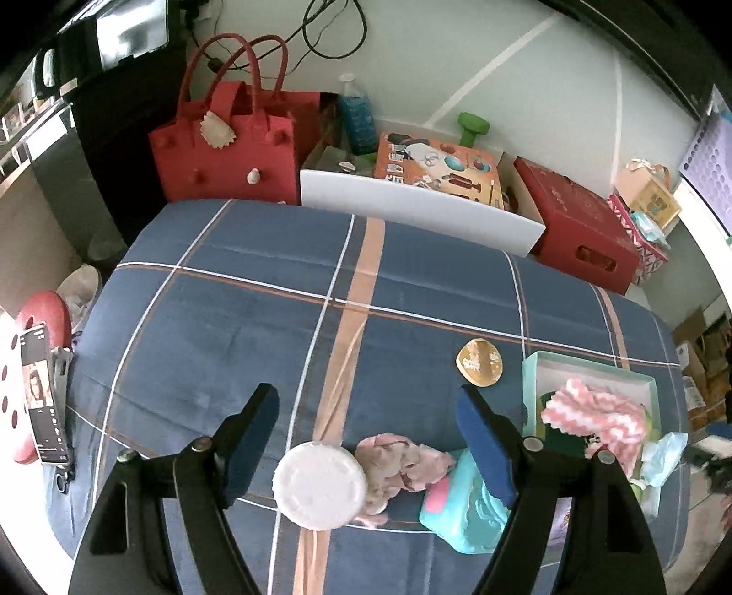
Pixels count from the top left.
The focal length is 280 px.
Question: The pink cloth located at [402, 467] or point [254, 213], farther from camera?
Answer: point [254, 213]

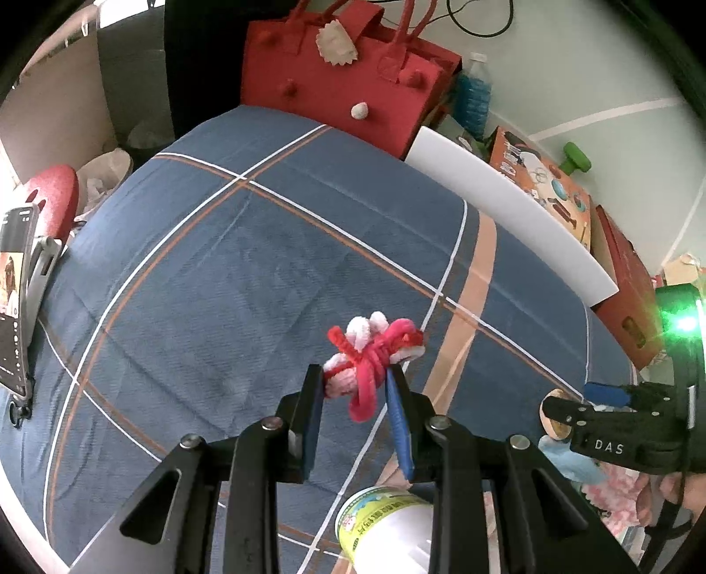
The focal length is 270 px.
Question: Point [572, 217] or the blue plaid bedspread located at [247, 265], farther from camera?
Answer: point [572, 217]

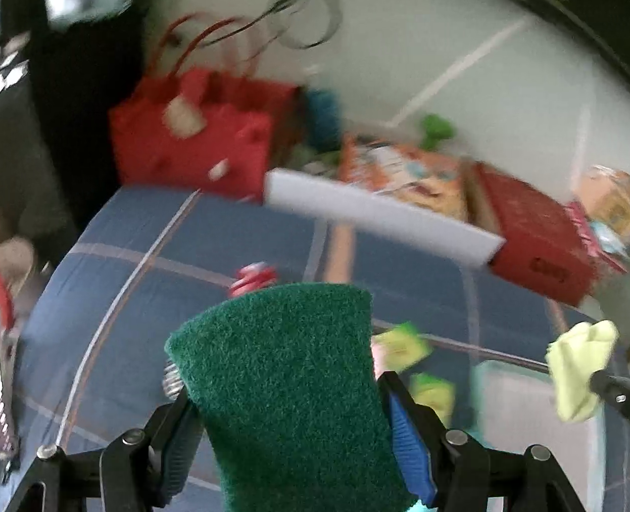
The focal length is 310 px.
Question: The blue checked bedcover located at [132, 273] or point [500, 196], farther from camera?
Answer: point [500, 196]

